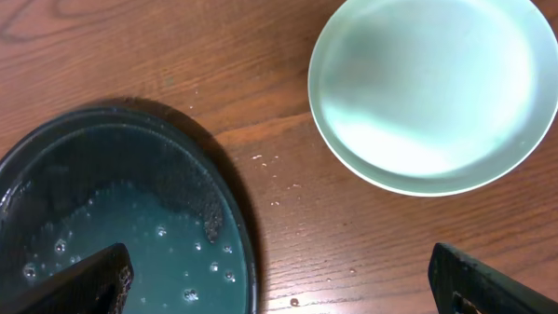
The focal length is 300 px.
[request] What is the distance between pixel [99, 22] and pixel [472, 180], measured point to point? Measure in centimetres.
[reply] Looks like 42.9 centimetres.
[request] For this image, determine the depth of pixel [99, 22]. Measure in centimetres.
[reply] Roughly 35.9 centimetres.
[request] How far into the scene is pixel [213, 80], counting from the camera? Measure in centimetres.
[reply] Close to 31.7 centimetres.
[request] From this vantage point, how far off is pixel [475, 13]? Measure in centimetres.
[reply] Its depth is about 25.9 centimetres.
